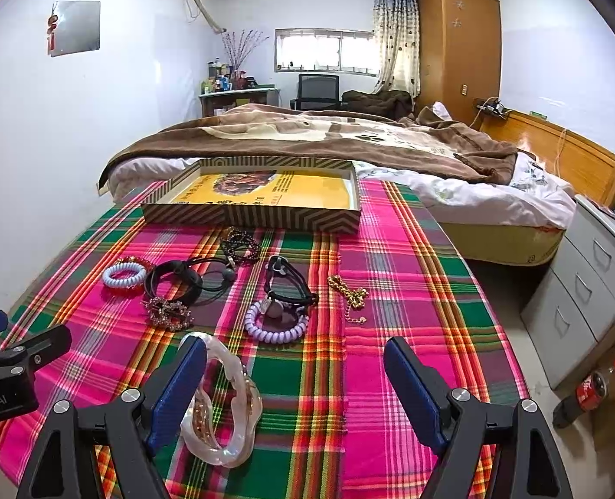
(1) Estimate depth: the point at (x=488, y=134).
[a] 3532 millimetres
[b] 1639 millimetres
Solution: [b]
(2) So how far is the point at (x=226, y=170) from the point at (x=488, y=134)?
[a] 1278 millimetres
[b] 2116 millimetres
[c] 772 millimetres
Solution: [b]
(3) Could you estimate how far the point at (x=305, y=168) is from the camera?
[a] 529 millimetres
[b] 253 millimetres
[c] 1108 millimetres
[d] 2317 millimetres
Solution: [a]
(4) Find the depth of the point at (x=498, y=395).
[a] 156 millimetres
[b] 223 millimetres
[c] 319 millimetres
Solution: [a]
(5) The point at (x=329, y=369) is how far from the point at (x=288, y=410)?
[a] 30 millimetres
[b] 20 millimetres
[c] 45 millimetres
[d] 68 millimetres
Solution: [c]
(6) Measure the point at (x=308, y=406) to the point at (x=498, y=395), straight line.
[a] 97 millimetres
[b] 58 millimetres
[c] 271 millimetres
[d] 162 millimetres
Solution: [d]
